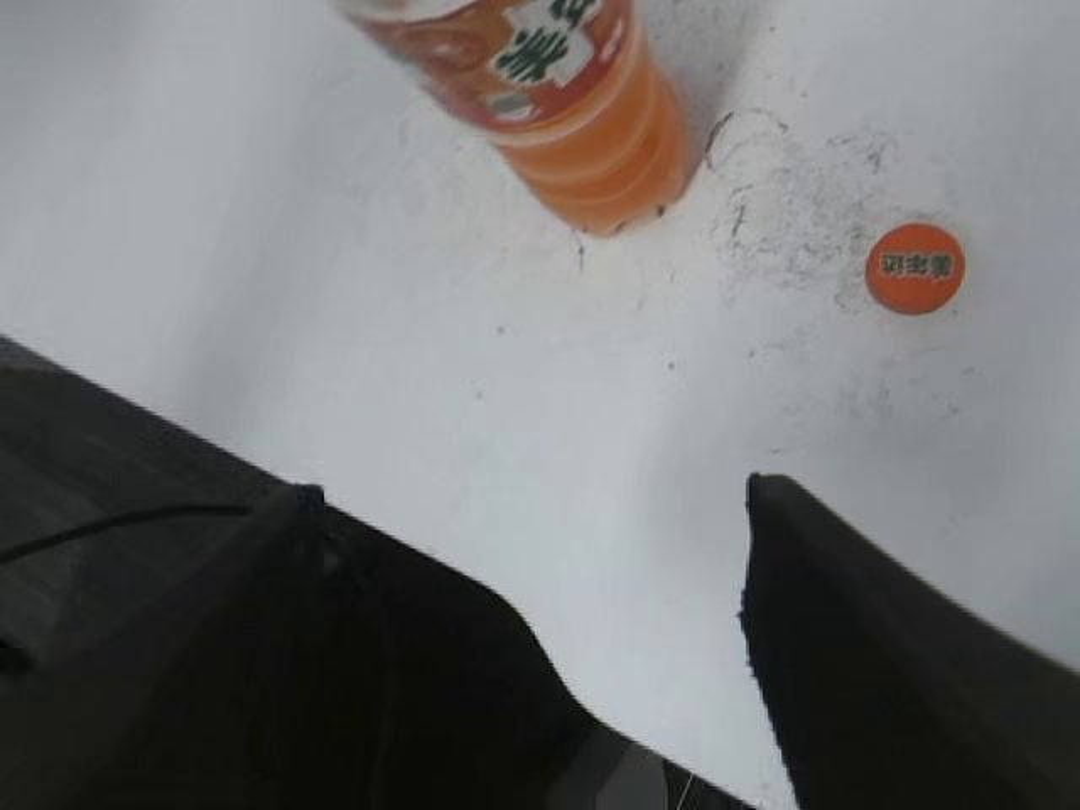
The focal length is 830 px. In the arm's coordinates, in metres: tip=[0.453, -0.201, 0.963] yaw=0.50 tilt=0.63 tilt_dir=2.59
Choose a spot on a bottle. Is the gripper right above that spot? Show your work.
Bottle: at (561, 83)
Spot straight below the gripper: (700, 499)
Offset right in the image ≈ -0.012 m
Offset up in the image ≈ 0.098 m
Image right, in the arm's axes = (cos(yaw), sin(yaw)) = (cos(0.50), sin(0.50)) = (0.878, 0.479)
Image up, in the arm's axes = (-sin(yaw), cos(yaw)) = (-0.479, 0.878)
Move = offset right × image right + offset up × image up = -0.012 × (0.878, 0.479) + 0.098 × (-0.479, 0.878) = (-0.057, 0.080) m
New position = tip + move = (0.453, -0.201) + (-0.057, 0.080) = (0.396, -0.121) m
Length of the move = √((-0.057)² + 0.080²) = 0.098 m
Lined up (within 0.02 m)? 0.098 ≥ 0.02, so no
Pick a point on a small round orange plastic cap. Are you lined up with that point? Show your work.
Small round orange plastic cap: at (917, 265)
Spot straight below the gripper: (700, 499)
Offset right in the image ≈ 0.071 m
Offset up in the image ≈ 0.074 m
Image right, in the arm's axes = (cos(yaw), sin(yaw)) = (cos(0.50), sin(0.50)) = (0.878, 0.479)
Image up, in the arm's axes = (-sin(yaw), cos(yaw)) = (-0.479, 0.878)
Move = offset right × image right + offset up × image up = 0.071 × (0.878, 0.479) + 0.074 × (-0.479, 0.878) = (0.027, 0.099) m
New position = tip + move = (0.453, -0.201) + (0.027, 0.099) = (0.480, -0.102) m
Length of the move = √(0.027² + 0.099²) = 0.103 m
Lined up (within 0.02 m)? 0.103 ≥ 0.02, so no
